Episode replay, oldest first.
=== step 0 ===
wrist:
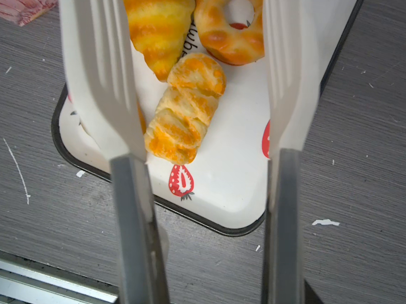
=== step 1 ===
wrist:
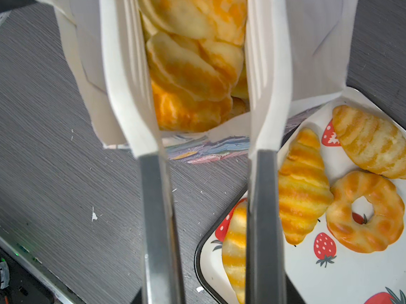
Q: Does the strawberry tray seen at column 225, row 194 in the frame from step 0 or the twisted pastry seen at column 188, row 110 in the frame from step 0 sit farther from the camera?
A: Looks like the strawberry tray.
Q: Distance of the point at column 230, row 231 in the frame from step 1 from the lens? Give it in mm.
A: Estimated at 334 mm.
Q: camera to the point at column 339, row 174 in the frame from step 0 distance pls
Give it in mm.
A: Roughly 289 mm.
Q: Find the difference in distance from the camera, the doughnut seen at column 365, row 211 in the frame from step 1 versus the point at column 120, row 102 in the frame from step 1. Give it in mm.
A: 272 mm behind.
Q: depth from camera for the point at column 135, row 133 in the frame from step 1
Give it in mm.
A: Looks like 69 mm.
